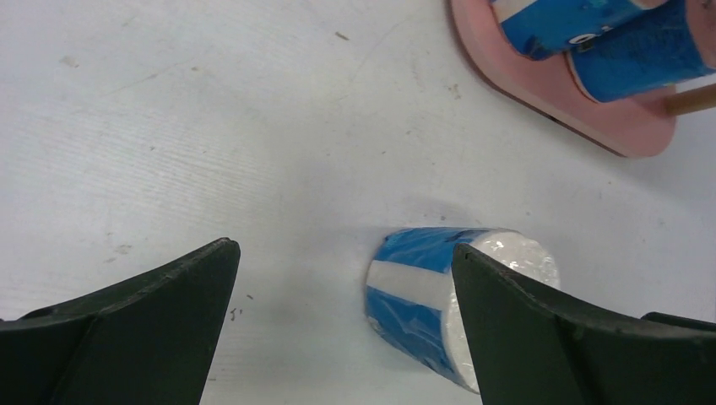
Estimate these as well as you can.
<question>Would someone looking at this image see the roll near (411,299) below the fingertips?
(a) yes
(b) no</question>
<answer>(a) yes</answer>
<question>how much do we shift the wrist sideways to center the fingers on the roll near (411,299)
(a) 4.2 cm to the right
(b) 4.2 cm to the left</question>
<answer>(a) 4.2 cm to the right</answer>
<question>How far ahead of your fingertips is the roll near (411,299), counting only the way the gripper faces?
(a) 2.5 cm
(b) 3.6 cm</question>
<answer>(a) 2.5 cm</answer>
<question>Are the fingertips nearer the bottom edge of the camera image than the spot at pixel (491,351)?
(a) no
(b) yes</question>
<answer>(a) no</answer>
